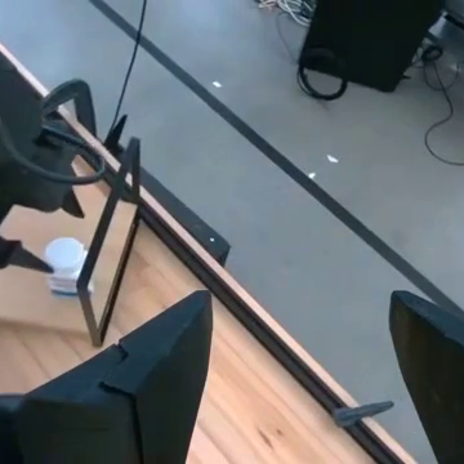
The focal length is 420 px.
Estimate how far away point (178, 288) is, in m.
0.604
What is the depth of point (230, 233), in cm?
171.0
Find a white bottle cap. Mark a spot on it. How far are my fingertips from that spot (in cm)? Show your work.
Where the fingertips would meet: at (305, 304), depth ~ 10.9 cm
White bottle cap: at (65, 249), depth ~ 46.1 cm
Ahead = object depth - fingertip depth = 46.1 - 10.9 = 35.2 cm
Right of the fingertips ~ -23.1 cm
Down from the fingertips ~ -0.1 cm
Straight-line distance = sqrt(ahead**2 + right**2 + down**2) = sqrt(35.2**2 + (-23.1)**2 + (-0.1)**2) = 42.1 cm
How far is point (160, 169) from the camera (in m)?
1.809
